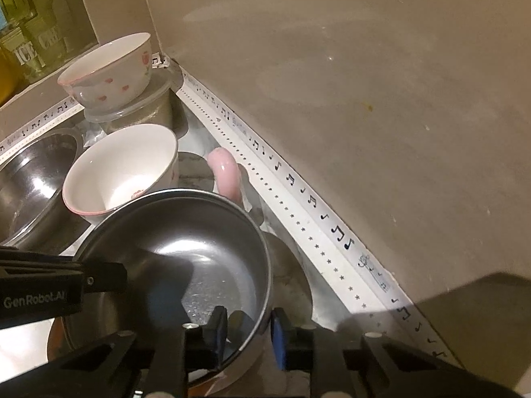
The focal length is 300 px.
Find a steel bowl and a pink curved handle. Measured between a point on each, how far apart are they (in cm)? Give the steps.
Steel bowl: pixel (21, 210), depth ≈ 31.5 cm
Pink curved handle: pixel (220, 161), depth ≈ 18.7 cm
Difference across the image ≈ 28.5 cm
Depth difference = 31.5 - 18.7 = 12.8 cm
Distance = √(difference across the image² + depth difference²) = √(28.5² + 12.8²) = 31.2 cm
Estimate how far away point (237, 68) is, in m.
0.18
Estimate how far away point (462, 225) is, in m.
0.08
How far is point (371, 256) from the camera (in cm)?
14.4
